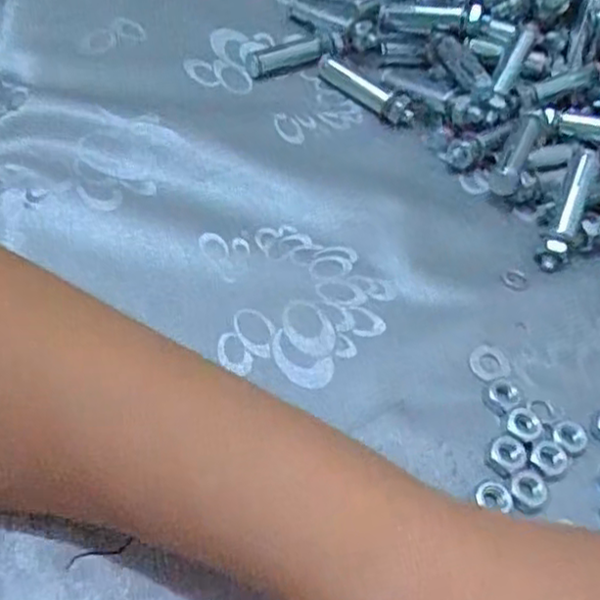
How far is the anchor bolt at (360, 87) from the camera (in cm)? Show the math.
Edges: (317, 68), (414, 119)
Real size ≈ 5.4 cm
Size in pixels = √((414 − 317)² + (119 − 68)²) = 110 px
Focal length ≈ 710 px
Depth = focal length × real size / size in pixels = 710 × 5.4 / 110 = 34.9 cm
